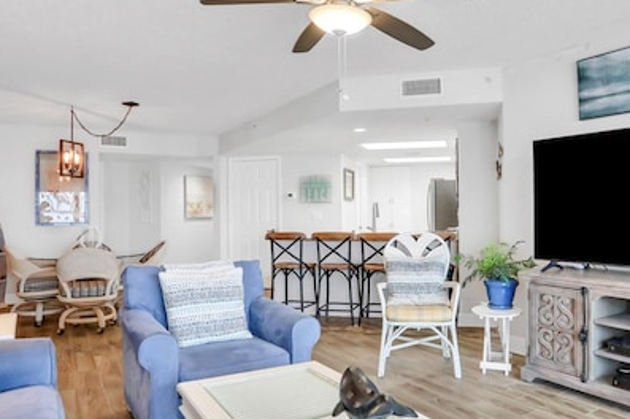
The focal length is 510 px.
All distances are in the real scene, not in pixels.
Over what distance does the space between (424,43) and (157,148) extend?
238 inches

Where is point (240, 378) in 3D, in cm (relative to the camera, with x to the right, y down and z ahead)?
(-32, 74, 226)

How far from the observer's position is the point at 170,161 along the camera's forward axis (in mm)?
8776

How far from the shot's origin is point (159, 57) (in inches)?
165

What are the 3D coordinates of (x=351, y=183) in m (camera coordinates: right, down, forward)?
(0.64, -0.45, 8.77)

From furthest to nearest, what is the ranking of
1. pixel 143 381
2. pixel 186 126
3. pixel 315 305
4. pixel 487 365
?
pixel 186 126 → pixel 315 305 → pixel 487 365 → pixel 143 381

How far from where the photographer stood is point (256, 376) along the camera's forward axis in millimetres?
2287

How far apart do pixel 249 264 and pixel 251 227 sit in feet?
15.8

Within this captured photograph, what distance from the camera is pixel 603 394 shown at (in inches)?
116

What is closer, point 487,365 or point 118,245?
point 487,365

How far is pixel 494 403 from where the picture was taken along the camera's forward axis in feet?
10.0

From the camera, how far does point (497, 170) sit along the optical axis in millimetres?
4729

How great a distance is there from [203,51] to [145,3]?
0.92 m

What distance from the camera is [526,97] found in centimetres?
402

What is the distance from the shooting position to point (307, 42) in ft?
9.39

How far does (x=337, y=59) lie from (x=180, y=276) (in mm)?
2231

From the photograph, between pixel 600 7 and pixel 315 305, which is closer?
pixel 600 7

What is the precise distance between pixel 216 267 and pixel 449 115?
286cm

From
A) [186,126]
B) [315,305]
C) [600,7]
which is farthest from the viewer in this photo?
[186,126]

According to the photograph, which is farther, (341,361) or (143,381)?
(341,361)

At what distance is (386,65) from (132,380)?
3096mm

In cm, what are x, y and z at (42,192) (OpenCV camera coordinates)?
(-366, -22, 724)

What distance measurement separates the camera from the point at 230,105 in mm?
5964
